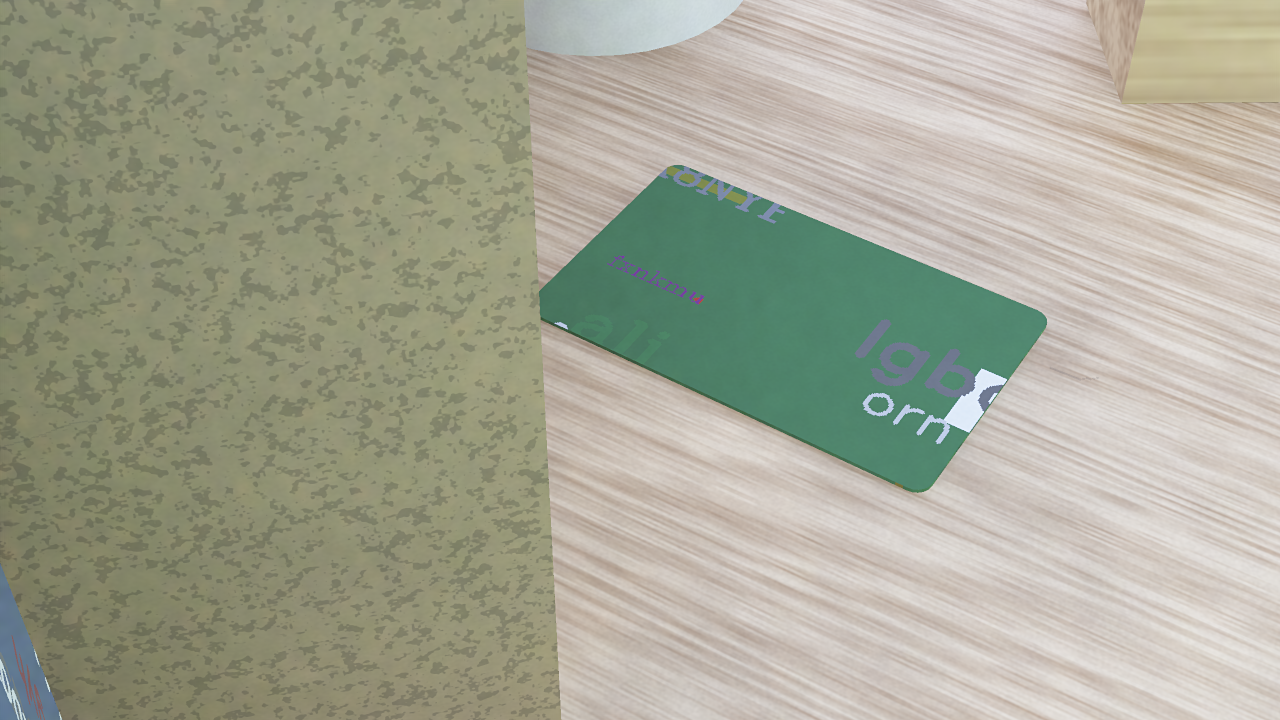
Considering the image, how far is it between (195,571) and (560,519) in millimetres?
86

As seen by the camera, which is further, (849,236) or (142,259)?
(849,236)

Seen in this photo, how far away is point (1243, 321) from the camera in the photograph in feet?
1.12

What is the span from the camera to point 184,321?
204mm

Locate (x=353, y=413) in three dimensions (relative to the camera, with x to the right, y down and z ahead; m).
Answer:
(-0.035, 0.007, 0.220)

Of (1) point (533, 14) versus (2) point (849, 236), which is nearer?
(2) point (849, 236)

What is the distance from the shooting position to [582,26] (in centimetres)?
39.9

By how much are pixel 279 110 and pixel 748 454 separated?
14.9 centimetres

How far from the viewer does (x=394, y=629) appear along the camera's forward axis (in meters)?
0.25

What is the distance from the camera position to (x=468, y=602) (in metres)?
0.25

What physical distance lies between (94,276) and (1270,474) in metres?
0.21

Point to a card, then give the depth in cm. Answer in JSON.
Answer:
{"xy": [795, 324], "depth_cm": 34.1}

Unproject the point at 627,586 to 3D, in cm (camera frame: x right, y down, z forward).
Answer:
(-0.2, 3.8, 29.7)

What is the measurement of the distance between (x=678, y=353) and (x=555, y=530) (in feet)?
0.15

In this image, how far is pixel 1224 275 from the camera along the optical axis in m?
0.35

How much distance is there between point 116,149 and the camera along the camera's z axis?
0.19 metres

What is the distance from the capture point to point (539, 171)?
1.230 feet

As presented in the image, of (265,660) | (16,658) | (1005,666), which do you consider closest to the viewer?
(16,658)
